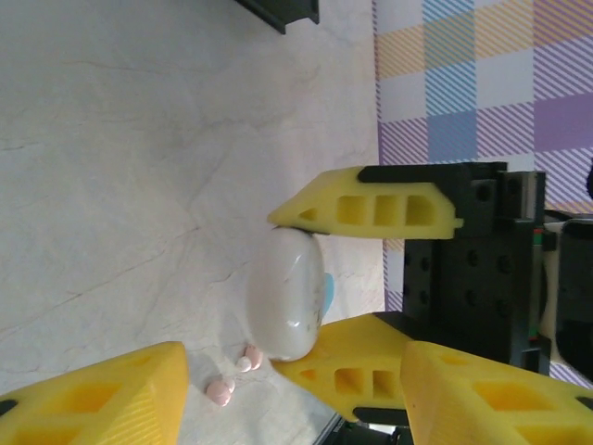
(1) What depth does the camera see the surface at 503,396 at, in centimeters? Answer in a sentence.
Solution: From the viewpoint of this photo, the surface at 503,396 is 7 cm away.
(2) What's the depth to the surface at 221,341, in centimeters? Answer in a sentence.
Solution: The camera sees the surface at 221,341 at a depth of 30 cm.
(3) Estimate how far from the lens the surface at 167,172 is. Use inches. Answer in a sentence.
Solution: The surface at 167,172 lies at roughly 10 in from the camera.
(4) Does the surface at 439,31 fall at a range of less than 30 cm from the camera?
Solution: No
